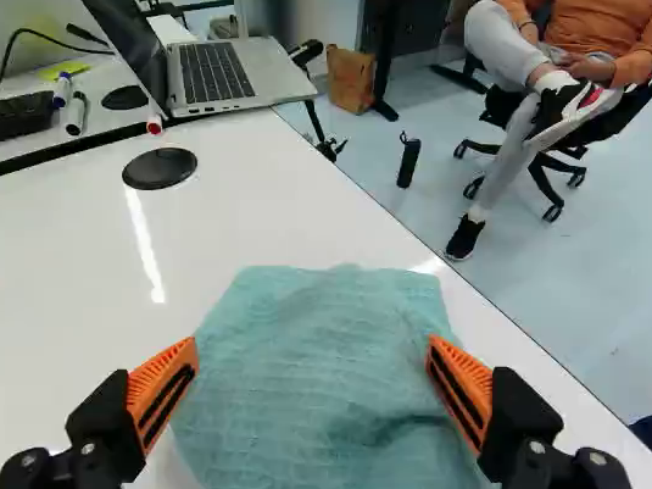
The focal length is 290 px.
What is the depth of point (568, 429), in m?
0.186
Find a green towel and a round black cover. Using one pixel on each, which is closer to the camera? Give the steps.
Green towel: pixel (323, 390), depth ≈ 14.8 cm
Round black cover: pixel (160, 168), depth ≈ 35.9 cm
Depths: 14.8 < 35.9
Closer to the camera: green towel
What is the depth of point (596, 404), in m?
0.195
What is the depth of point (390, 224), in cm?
30.2
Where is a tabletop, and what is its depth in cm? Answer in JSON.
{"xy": [40, 279], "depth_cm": 26.3}
